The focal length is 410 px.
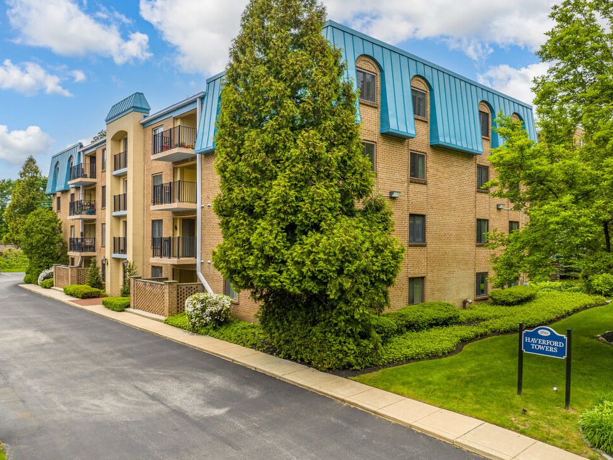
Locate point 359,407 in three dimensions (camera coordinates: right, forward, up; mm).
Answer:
(1135, 8864, -3812)

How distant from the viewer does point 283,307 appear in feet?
40.4

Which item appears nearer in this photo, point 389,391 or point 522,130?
point 389,391

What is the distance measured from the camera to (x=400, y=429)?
7834 millimetres

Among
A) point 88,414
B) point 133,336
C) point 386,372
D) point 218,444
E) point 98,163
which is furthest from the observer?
point 98,163

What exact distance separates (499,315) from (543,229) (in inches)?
326

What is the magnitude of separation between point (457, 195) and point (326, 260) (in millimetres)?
12914

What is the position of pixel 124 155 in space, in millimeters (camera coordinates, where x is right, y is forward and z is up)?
(-11661, 26772, 4764)

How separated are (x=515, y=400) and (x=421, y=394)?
1.96m

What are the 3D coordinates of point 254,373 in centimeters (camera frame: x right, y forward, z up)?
(-142, 1135, -392)

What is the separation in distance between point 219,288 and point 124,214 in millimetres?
10580

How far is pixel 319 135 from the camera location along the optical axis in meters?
11.1

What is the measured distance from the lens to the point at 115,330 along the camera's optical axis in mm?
17562

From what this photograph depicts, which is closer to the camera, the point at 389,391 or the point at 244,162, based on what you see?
the point at 389,391

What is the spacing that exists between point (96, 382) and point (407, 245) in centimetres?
1258

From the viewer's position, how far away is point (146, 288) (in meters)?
20.8

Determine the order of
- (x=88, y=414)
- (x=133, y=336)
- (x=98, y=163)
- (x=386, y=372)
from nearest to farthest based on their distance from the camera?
(x=88, y=414) → (x=386, y=372) → (x=133, y=336) → (x=98, y=163)

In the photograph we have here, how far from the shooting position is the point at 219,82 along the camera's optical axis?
1880 centimetres

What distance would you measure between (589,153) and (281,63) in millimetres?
8868

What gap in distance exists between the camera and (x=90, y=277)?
92.4 ft

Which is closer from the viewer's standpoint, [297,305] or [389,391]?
[389,391]

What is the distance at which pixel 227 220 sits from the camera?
471 inches

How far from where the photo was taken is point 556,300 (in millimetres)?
20670
